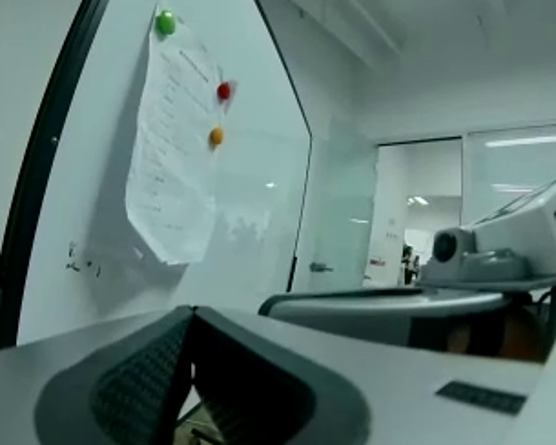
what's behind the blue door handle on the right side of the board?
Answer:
the handle isn't blue, it's grey, and it's on a glass door
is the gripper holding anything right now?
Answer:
no, there's nothing in the gripper's jaws.
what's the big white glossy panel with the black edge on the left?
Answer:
a whiteboard
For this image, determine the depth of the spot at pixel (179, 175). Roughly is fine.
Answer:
~316 mm
